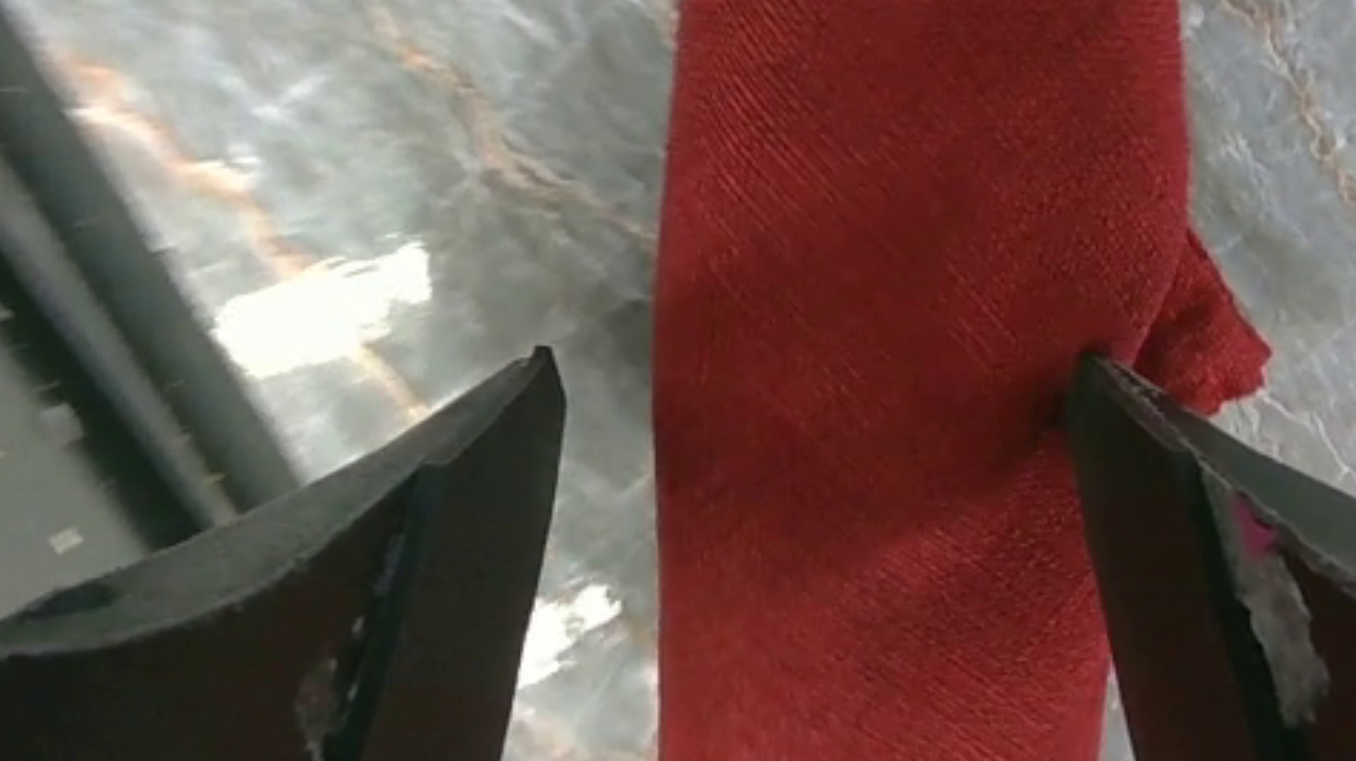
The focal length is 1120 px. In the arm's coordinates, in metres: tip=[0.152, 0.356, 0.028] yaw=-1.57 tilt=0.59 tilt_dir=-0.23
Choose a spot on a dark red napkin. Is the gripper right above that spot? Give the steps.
Dark red napkin: pixel (891, 258)
Spot straight below the gripper: (812, 385)
Error right in the picture ≈ 0.010 m
Error up in the picture ≈ 0.018 m
Picture right, in the arm's axes = (cos(yaw), sin(yaw)) = (cos(-1.57), sin(-1.57)) = (0.001, -1.000)
Picture up, in the arm's axes = (-sin(yaw), cos(yaw)) = (1.000, 0.001)
Move = error right × picture right + error up × picture up = 0.010 × (0.001, -1.000) + 0.018 × (1.000, 0.001) = (0.018, -0.010) m
Goal = tip + move = (0.152, 0.356) + (0.018, -0.010) = (0.170, 0.346) m
Distance to move = √(0.018² + (-0.010)²) = 0.021 m
Lined up (within 0.02 m)? 0.021 ≥ 0.02, so no
